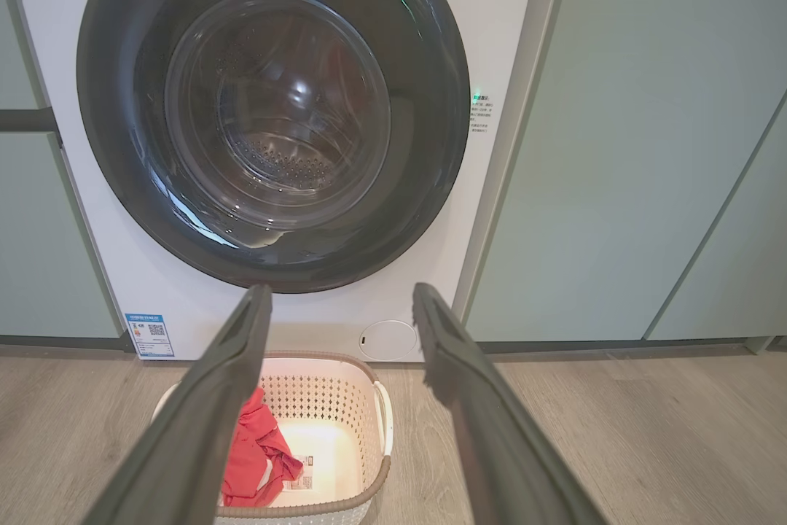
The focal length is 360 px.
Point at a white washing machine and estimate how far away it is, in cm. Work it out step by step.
Position in the image: (278, 122)
Opposite edges: (73, 180), (483, 180)
Apparent span = 483 − 73 = 410 px
Actual span ≈ 59.2 cm
Depth = focal length × actual span ÷ apparent span = 360 × 59.2 ÷ 410 = 52.0 cm
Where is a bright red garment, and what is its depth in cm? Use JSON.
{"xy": [272, 447], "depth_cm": 54.6}
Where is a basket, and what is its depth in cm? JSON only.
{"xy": [327, 399], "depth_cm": 61.2}
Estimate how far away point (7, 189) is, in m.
0.51
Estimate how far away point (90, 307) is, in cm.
63.5
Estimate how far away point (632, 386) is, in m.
0.76
